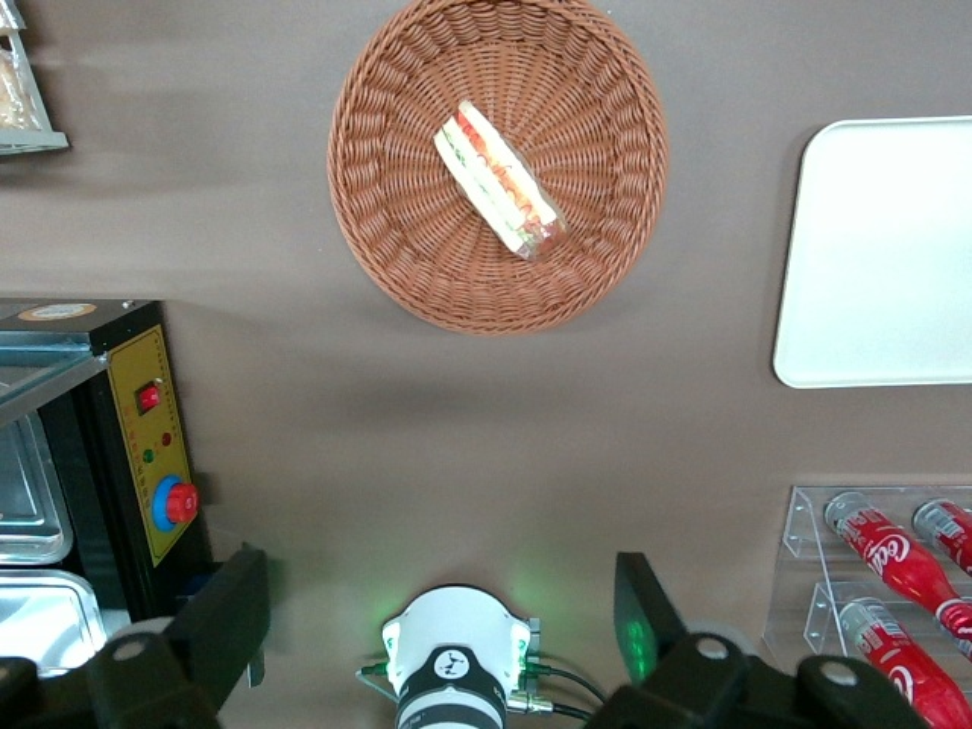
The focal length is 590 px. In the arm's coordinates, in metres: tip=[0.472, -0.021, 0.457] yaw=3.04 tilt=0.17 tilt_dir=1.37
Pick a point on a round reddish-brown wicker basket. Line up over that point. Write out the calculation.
Round reddish-brown wicker basket: pixel (400, 243)
Going straight down, the gripper lands at: (481, 276)
Gap right in the image ≈ -0.077 m
Gap up in the image ≈ 0.034 m
Image right, in the arm's axes = (cos(yaw), sin(yaw)) = (cos(3.04), sin(3.04)) = (-0.995, 0.101)
Image up, in the arm's axes = (-sin(yaw), cos(yaw)) = (-0.101, -0.995)
Move = gap right × image right + gap up × image up = -0.077 × (-0.995, 0.101) + 0.034 × (-0.101, -0.995) = (0.073, -0.042) m
New position = tip + move = (0.472, -0.021) + (0.073, -0.042) = (0.545, -0.063) m
Length of the move = √(0.073² + (-0.042)²) = 0.084 m
Already lined up (within 0.02 m)? 0.084 ≥ 0.02, so no
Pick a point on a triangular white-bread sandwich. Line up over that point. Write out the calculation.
Triangular white-bread sandwich: pixel (495, 179)
Going straight down, the gripper lands at: (481, 276)
Gap right in the image ≈ 0.016 m
Gap up in the image ≈ 0.093 m
Image right, in the arm's axes = (cos(yaw), sin(yaw)) = (cos(3.04), sin(3.04)) = (-0.995, 0.101)
Image up, in the arm's axes = (-sin(yaw), cos(yaw)) = (-0.101, -0.995)
Move = gap right × image right + gap up × image up = 0.016 × (-0.995, 0.101) + 0.093 × (-0.101, -0.995) = (-0.025, -0.091) m
New position = tip + move = (0.472, -0.021) + (-0.025, -0.091) = (0.447, -0.112) m
Length of the move = √((-0.025)² + (-0.091)²) = 0.094 m
Already lined up (within 0.02 m)? 0.094 ≥ 0.02, so no
